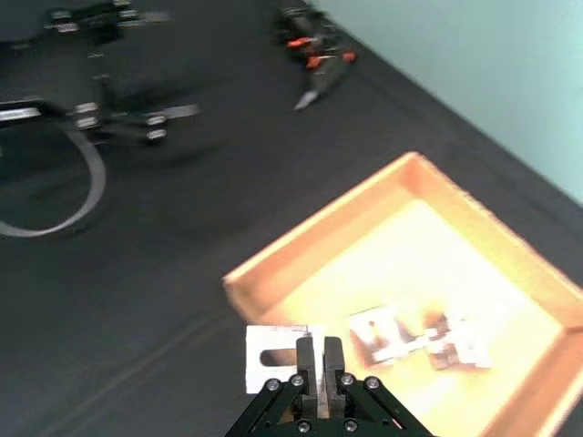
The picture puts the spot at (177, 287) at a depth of 11.1 inches.
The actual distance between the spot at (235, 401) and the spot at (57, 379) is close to 4.8 inches.
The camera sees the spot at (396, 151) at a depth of 14.9 inches.
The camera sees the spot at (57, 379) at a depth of 9.6 inches.
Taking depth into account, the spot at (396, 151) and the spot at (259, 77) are 7.1 inches apart.
